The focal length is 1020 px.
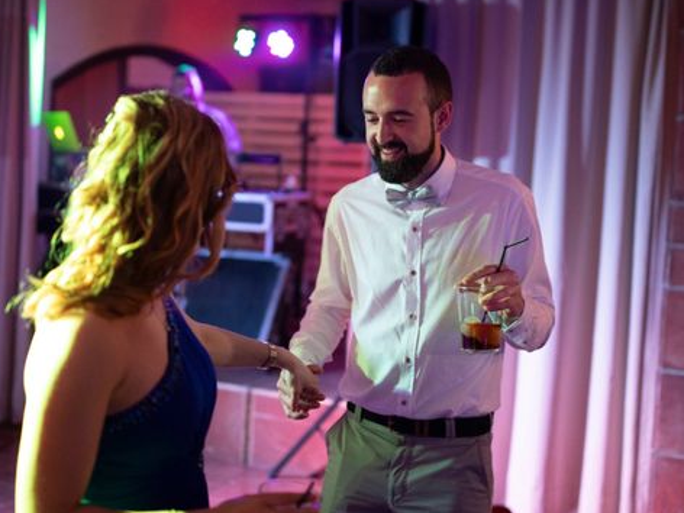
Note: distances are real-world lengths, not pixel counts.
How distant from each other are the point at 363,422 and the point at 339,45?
2374 mm

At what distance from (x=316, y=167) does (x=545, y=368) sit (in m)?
5.74

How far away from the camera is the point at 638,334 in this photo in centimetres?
401

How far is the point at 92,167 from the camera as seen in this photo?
4.55 feet

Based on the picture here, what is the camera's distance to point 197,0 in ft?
31.8

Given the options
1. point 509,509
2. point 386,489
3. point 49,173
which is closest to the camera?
point 386,489

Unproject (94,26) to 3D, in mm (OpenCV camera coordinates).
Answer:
(-1936, -1800, 7954)

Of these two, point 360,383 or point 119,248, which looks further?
point 360,383

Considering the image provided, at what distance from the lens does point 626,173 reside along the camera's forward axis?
13.1ft

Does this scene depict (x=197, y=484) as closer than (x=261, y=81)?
Yes

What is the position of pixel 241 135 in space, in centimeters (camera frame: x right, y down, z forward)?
(-98, -118, 991)

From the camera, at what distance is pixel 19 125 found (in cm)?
526

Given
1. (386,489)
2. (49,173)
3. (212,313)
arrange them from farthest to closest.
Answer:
(49,173) > (212,313) > (386,489)

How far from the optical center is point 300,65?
34.5 feet

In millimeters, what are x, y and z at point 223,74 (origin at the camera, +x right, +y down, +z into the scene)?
(-1204, -1855, 10352)

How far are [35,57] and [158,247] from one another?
4230 millimetres

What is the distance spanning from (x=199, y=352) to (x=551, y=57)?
2.94m

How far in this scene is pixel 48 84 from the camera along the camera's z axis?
7.46 m

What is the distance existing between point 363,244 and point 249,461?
2.83 meters

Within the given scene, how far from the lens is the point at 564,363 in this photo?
4.17m

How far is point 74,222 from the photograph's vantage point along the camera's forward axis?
4.55 feet

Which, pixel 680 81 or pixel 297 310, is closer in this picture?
pixel 680 81

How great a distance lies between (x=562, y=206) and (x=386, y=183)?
1.98m
